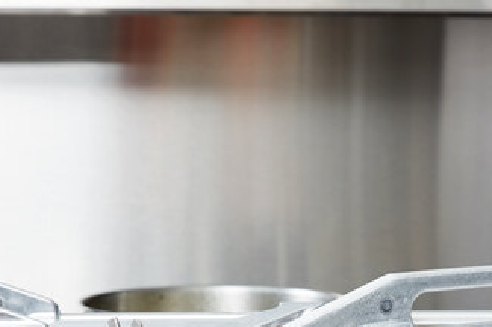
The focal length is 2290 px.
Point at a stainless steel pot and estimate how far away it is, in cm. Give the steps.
Position in the image: (205, 297)
Opposite edges: (84, 300), (335, 294)
Apparent span = sqrt((335 - 84)^2 + (300 - 294)^2) = 251 px
Physical span ≈ 21.7 cm
Depth = focal length * physical span / apparent span = 2290 * 21.7 / 251 = 198.0 cm
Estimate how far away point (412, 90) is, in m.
2.275
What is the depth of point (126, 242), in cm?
228.0
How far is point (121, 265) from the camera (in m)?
2.283
